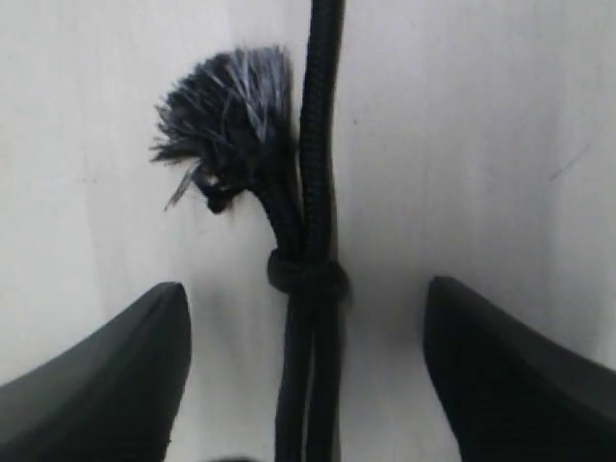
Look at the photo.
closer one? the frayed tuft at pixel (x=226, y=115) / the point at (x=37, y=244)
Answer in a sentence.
In this photo, of the frayed tuft at pixel (x=226, y=115) and the point at (x=37, y=244), the one closer to the camera is the frayed tuft at pixel (x=226, y=115).
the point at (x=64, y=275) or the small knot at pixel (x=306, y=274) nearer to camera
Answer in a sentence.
Between the point at (x=64, y=275) and the small knot at pixel (x=306, y=274), the lens is nearest to the small knot at pixel (x=306, y=274).
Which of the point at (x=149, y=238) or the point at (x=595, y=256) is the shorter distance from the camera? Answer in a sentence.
Comparing how far the point at (x=149, y=238) and the point at (x=595, y=256) are from the camera, the nearer is the point at (x=595, y=256).
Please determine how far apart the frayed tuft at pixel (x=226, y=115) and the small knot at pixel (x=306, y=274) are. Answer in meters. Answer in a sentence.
The estimated distance from the small knot at pixel (x=306, y=274) to the frayed tuft at pixel (x=226, y=115) is 0.044 meters.
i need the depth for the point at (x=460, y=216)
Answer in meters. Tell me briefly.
The depth of the point at (x=460, y=216) is 0.120 meters.
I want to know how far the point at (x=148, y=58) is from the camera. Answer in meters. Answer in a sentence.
By my estimate, the point at (x=148, y=58) is 0.130 meters from the camera.
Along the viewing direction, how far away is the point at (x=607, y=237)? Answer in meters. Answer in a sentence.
The point at (x=607, y=237) appears at a camera distance of 0.114 meters.
